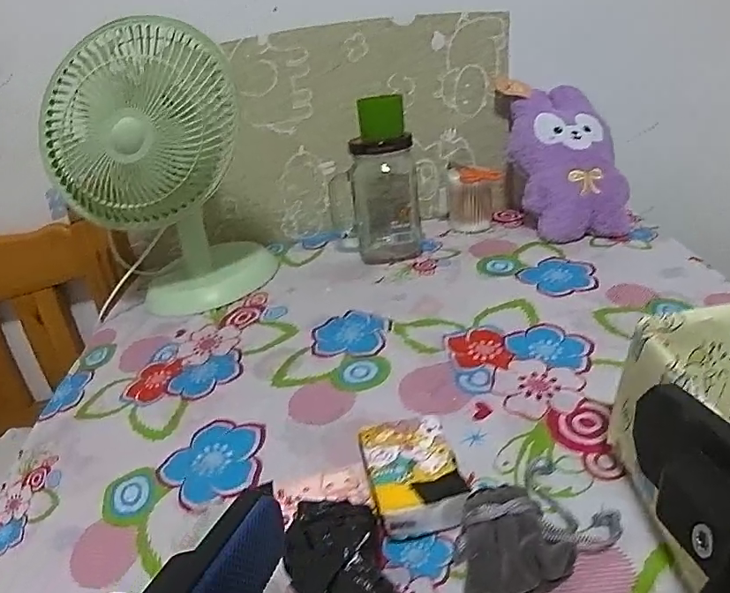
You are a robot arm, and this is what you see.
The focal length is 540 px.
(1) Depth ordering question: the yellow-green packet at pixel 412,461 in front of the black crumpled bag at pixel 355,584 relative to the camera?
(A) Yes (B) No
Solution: (B) No
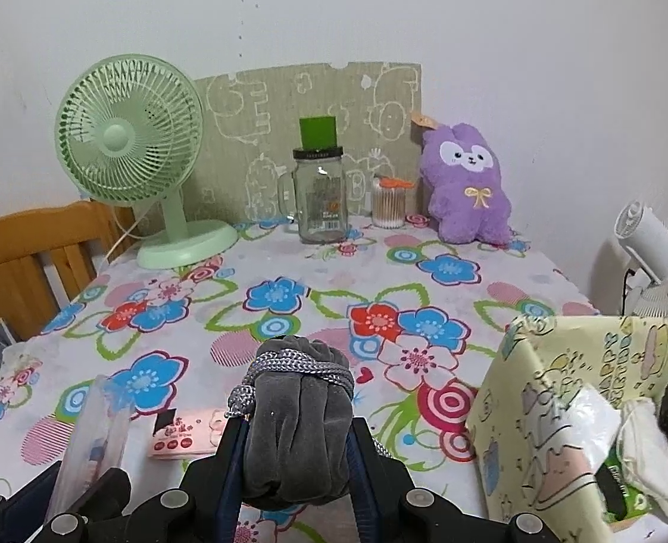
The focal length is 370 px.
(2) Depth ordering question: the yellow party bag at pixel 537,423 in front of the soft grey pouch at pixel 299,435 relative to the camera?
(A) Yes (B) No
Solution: (B) No
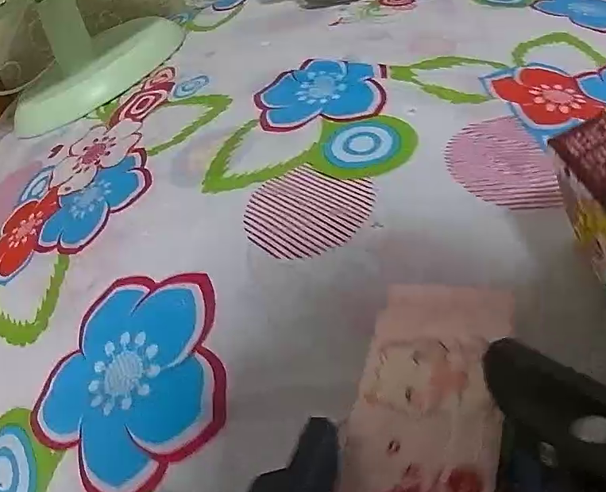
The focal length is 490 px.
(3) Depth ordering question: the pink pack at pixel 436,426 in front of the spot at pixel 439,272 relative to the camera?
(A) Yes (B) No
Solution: (A) Yes
